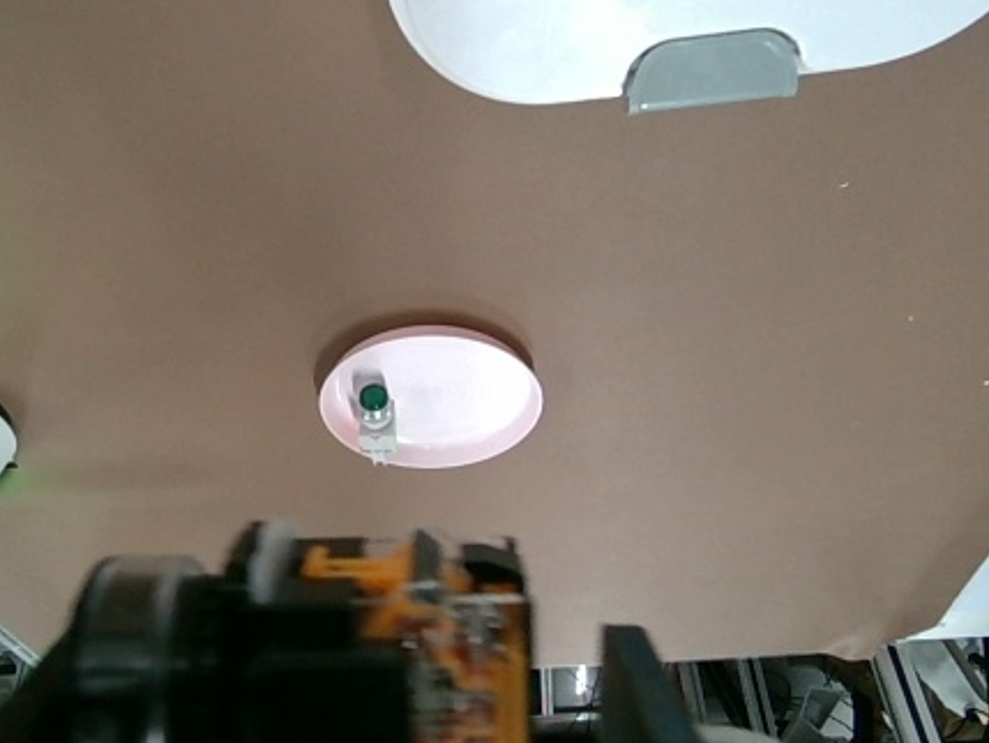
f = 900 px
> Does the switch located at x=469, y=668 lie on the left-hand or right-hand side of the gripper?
right
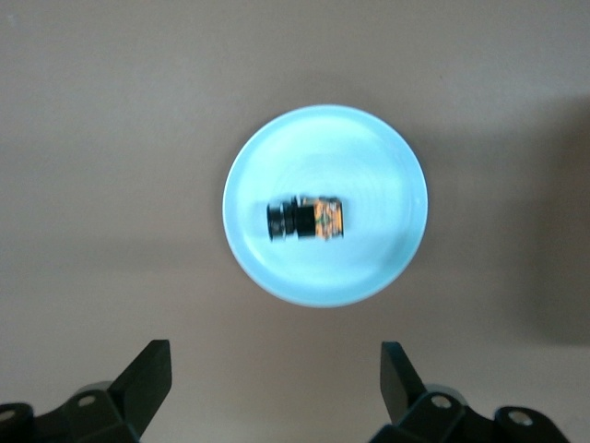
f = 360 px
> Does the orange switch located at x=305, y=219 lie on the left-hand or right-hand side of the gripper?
right
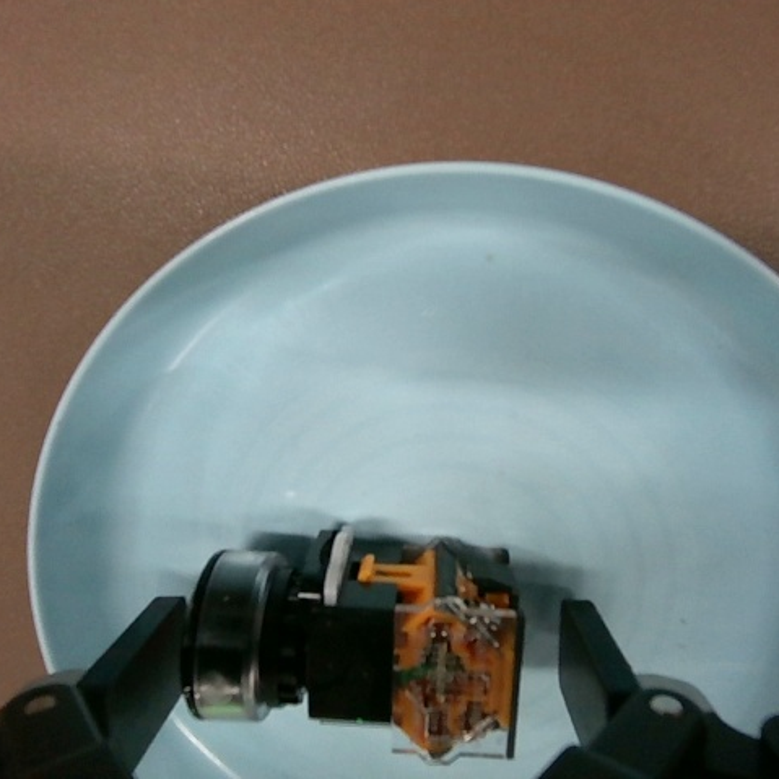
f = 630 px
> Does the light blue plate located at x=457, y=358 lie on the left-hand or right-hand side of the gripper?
right
